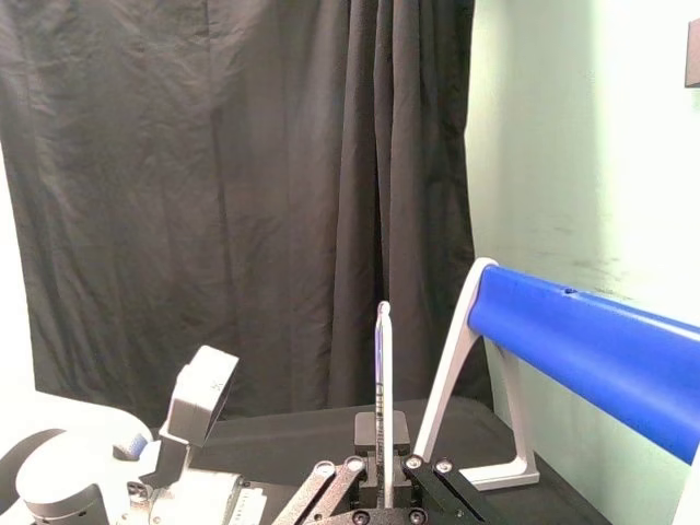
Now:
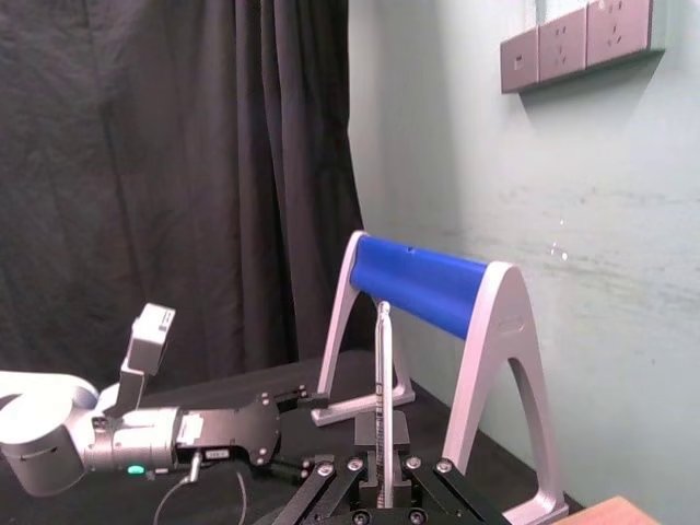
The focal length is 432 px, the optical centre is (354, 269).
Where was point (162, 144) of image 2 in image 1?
[266, 151]
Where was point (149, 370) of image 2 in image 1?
[193, 439]
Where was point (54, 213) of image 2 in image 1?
[161, 216]
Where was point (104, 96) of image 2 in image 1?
[215, 102]
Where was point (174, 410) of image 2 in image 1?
[233, 478]
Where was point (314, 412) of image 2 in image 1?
hidden
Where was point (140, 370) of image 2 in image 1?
[183, 438]
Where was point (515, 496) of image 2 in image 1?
out of view
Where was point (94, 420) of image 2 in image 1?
[130, 485]
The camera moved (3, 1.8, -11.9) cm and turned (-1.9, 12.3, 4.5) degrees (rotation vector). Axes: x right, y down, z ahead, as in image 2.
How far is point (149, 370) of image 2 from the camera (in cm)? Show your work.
Match in image 1: (193, 439)
Lens distortion: small
Corrected for the turn = (193, 439) rotated by (1.9, -12.3, -4.5) degrees = (95, 457)
Disparity in y = 457 - 370 = 87 px
Pixels from centre = 457 - 269 = 188 px
Depth = (focal length · move down - pixels from centre · move ahead) / disparity = (432 · 1.8 - 188 · (-11.9)) / 87 = (777.6 - (-2237.2)) / 87 = 3014.8 / 87 = 34.7 cm
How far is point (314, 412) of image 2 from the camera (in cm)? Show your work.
Match in image 1: hidden, so can't triangulate
Depth by eye ≈ 64.2 cm
